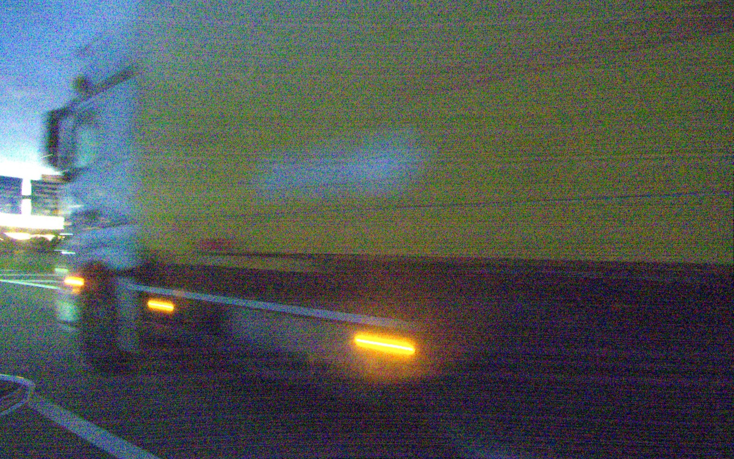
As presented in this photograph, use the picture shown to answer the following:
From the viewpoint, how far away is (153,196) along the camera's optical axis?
12.3 ft

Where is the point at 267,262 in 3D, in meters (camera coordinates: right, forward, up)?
(-0.79, 2.96, -0.20)

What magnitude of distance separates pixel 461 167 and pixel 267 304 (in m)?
1.74

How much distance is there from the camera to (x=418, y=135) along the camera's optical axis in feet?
7.30

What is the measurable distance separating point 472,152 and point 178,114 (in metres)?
2.88

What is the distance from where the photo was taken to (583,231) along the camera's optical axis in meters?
1.80

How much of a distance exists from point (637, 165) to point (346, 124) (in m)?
1.62

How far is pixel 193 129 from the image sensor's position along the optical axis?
348 centimetres

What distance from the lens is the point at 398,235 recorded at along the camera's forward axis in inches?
89.9

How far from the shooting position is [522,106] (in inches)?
75.0

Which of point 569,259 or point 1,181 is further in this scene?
point 1,181

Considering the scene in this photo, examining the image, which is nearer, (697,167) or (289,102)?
(697,167)

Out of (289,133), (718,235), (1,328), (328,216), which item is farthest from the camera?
(1,328)

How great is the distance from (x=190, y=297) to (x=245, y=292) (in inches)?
19.1

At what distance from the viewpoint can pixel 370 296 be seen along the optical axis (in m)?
3.28

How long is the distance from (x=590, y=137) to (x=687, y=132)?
0.36 m

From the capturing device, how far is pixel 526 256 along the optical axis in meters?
1.91

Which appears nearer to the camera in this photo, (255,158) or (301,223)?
(301,223)

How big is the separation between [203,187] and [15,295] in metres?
11.2

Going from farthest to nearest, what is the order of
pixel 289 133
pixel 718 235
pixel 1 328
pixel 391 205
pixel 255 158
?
pixel 1 328, pixel 255 158, pixel 289 133, pixel 391 205, pixel 718 235

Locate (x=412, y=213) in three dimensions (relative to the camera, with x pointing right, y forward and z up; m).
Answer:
(0.27, 2.24, 0.13)

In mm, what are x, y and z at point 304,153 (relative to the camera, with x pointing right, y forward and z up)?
(-454, 2688, 571)

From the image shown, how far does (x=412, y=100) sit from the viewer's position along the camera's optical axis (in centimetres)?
224
